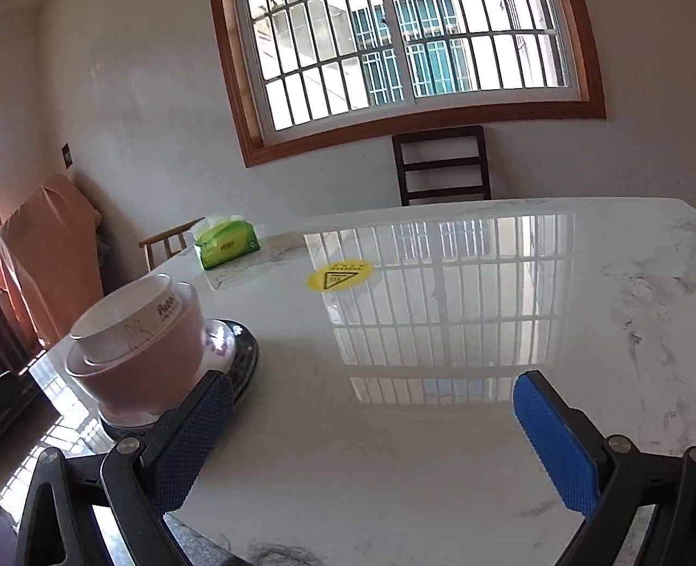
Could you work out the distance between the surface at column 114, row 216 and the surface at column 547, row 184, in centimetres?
253.5 cm.
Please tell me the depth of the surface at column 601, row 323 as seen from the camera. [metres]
0.255 m.
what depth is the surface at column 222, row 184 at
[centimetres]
151.2 cm.
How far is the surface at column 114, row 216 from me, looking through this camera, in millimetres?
1900 mm.
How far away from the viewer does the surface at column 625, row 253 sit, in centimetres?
34.2 cm.
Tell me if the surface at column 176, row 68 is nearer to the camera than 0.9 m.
No.
